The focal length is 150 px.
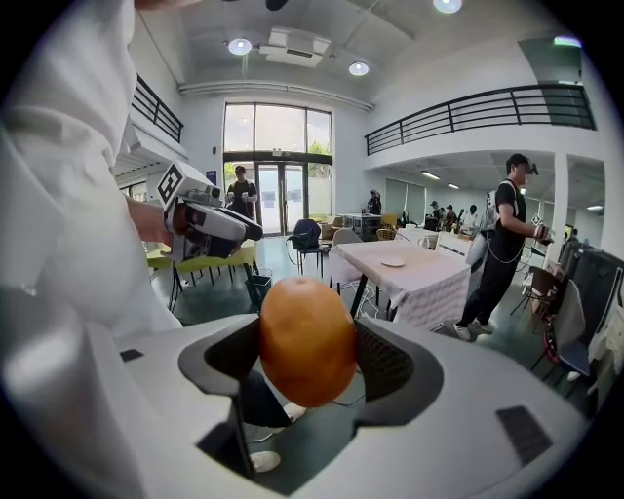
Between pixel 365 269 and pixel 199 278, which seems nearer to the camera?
pixel 365 269

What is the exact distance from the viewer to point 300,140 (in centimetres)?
422.6

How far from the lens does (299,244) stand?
2.176 m

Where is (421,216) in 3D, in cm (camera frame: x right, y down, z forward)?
(585.1, -162.7, 668.3)

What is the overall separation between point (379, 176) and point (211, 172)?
5867 mm

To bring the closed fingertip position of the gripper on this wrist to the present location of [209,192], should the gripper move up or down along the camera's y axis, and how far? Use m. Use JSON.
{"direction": "up", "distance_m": 0.142}

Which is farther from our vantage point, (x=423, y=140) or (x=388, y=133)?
(x=388, y=133)

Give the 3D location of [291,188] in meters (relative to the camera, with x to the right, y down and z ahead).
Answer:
(-0.678, -1.936, 4.619)

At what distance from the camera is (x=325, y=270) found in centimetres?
254.7

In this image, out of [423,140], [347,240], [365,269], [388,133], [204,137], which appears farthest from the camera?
[388,133]

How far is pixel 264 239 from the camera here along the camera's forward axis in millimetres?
4586

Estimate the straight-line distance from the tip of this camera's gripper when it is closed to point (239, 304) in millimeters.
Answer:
1774

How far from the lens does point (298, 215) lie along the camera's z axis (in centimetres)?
495.5

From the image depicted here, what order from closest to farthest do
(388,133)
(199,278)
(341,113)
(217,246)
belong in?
1. (217,246)
2. (199,278)
3. (388,133)
4. (341,113)

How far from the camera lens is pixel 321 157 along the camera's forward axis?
4.587 metres

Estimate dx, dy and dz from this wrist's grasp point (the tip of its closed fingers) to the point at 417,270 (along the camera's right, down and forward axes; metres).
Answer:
(0.583, 0.072, 0.587)

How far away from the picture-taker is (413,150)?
2964 millimetres

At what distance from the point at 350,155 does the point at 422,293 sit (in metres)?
5.427

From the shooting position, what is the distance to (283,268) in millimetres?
2615

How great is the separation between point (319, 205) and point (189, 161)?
432.8 cm

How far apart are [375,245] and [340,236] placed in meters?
0.550

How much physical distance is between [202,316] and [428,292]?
1962mm

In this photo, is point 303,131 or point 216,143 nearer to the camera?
point 216,143

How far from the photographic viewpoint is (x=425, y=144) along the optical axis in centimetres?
261.8

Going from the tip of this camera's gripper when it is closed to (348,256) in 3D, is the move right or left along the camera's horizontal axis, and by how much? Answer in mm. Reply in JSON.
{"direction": "right", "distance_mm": 259}

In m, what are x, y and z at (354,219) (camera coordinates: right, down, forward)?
(1.246, -0.806, 4.155)

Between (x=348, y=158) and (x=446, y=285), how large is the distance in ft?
17.320
